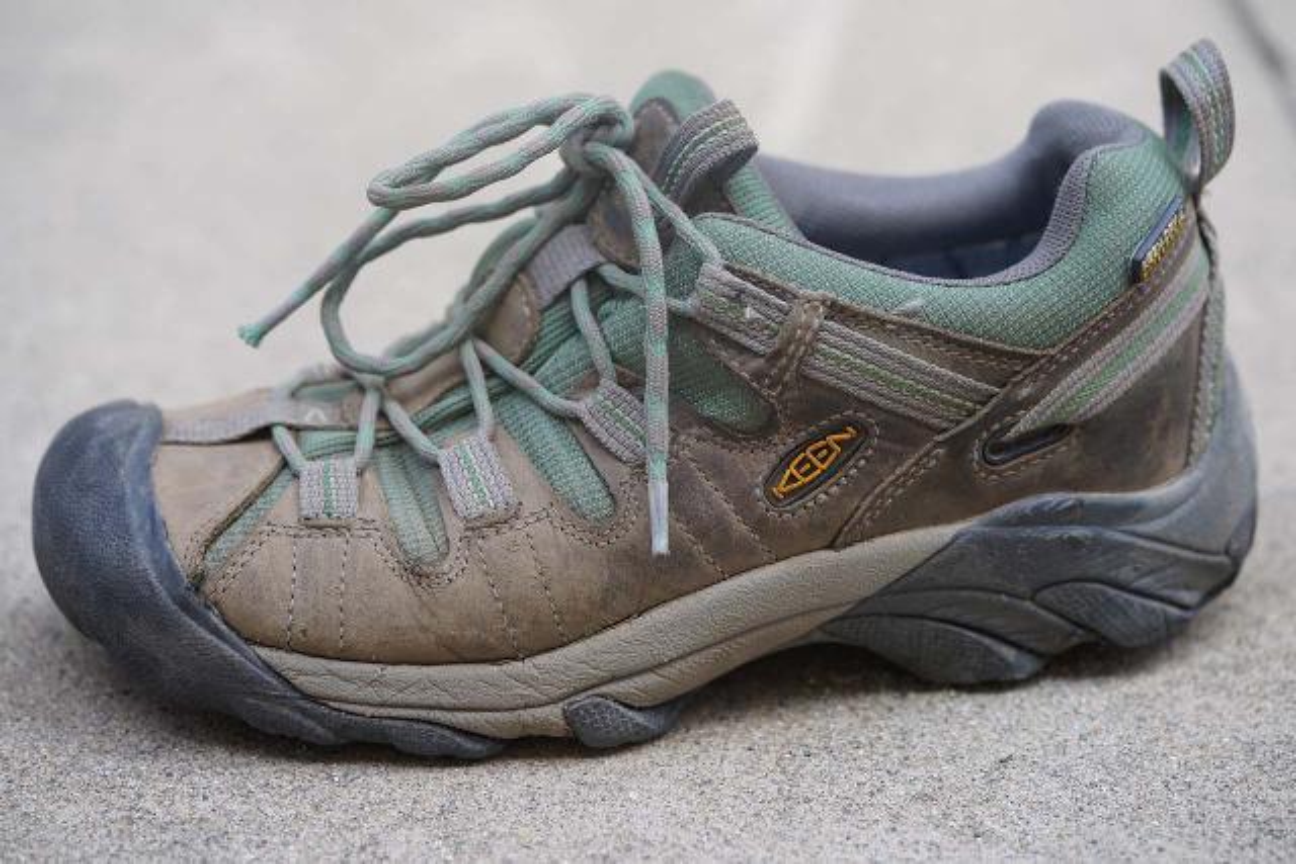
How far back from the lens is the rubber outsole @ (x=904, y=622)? 55.3 cm
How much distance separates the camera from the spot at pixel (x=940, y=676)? 56.5 cm
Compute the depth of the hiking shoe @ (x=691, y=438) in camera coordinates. 52.6 cm
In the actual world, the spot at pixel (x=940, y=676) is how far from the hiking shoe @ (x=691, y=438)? 9.3 cm
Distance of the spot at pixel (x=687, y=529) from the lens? 52.8 cm
